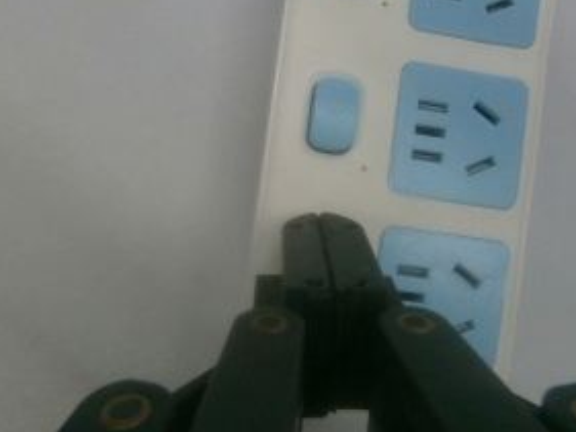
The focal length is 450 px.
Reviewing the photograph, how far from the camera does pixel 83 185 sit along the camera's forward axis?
133 mm

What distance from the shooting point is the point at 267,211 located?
4.33 inches

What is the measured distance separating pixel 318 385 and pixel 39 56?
0.12 meters

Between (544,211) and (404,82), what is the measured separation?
0.239 ft

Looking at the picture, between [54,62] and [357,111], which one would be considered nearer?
[357,111]

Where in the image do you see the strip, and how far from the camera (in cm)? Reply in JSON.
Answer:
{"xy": [285, 130], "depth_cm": 11.1}

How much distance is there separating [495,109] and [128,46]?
0.350 feet

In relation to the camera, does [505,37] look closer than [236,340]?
No

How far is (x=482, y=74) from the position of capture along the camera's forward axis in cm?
11.5

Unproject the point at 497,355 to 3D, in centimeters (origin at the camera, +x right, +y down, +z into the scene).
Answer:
(5.3, 3.6, 11.4)

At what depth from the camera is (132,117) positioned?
0.442 feet

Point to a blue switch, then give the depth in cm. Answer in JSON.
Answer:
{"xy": [331, 115], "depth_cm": 11.0}

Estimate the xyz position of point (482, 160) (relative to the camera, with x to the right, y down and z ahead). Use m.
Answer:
(0.050, -0.014, 0.115)

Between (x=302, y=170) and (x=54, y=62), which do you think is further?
(x=54, y=62)

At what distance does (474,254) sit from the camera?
0.11 meters

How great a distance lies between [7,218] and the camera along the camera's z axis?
0.428 feet

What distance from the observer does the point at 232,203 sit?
13.8 cm

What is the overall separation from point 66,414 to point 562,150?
0.18 meters

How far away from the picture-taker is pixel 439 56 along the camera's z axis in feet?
0.38
